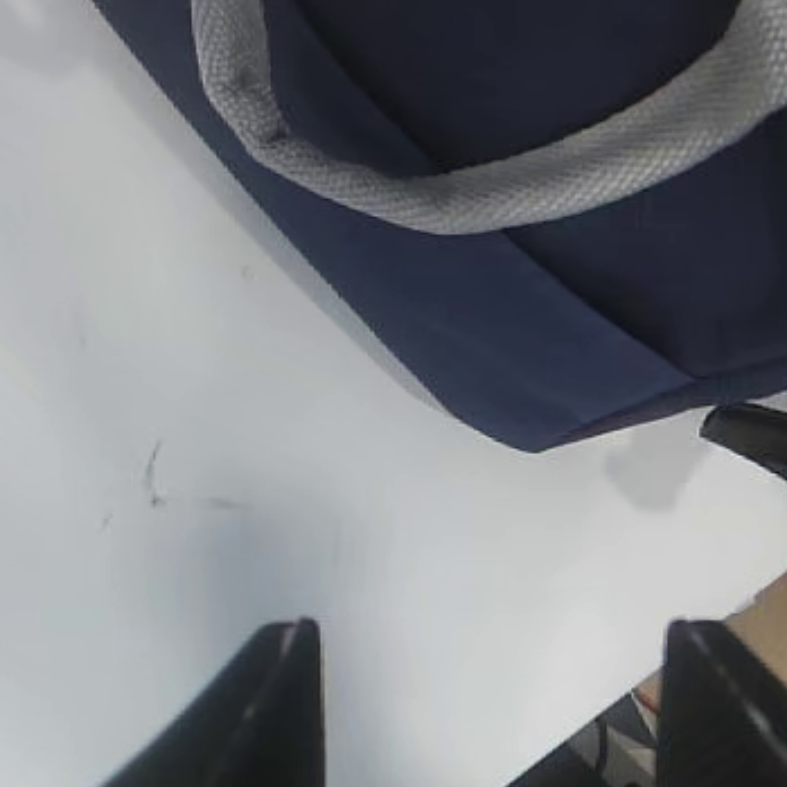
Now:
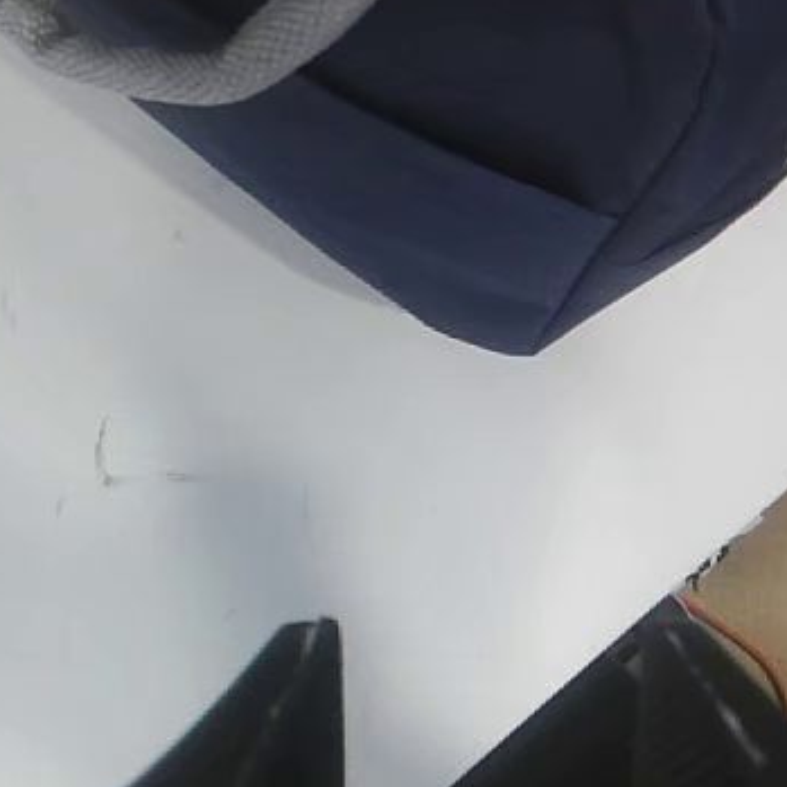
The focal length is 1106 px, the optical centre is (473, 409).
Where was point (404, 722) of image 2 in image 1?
[405, 766]
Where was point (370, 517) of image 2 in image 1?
[394, 562]
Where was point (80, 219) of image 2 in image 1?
[154, 250]
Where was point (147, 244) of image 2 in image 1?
[214, 281]
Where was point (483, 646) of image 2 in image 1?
[486, 698]
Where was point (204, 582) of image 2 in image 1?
[231, 610]
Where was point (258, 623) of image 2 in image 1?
hidden
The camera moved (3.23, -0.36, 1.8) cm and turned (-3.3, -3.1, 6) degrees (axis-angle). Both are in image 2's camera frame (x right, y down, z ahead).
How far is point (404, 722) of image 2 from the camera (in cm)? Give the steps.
Same point in image 1: (405, 766)
Lens distortion: small
Corrected for the turn = (405, 766) rotated by (3.3, 3.1, -6) degrees = (499, 699)
Shift in x = 499 − 404 = 95 px
Pixels from centre = 499 − 473 = 26 px
Depth = (focal length × move right − pixels from centre × move ahead) ÷ shift = (1106 × 3.23 − 26 × 1.8) ÷ 95 = (3572.38 − 46.8) ÷ 95 = 3525.58 ÷ 95 = 37.1 cm
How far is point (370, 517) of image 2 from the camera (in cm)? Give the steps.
Same point in image 1: (394, 562)
Lens distortion: small
Corrected for the turn = (394, 562) rotated by (3.3, 3.1, -6) degrees = (467, 502)
Shift in x = 467 − 370 = 97 px
Pixels from centre = 467 − 473 = -6 px
Depth = (focal length × move right − pixels from centre × move ahead) ÷ shift = (1106 × 3.23 − (-6) × 1.8) ÷ 97 = (3572.38 − (-10.8)) ÷ 97 = 3583.18 ÷ 97 = 36.9 cm
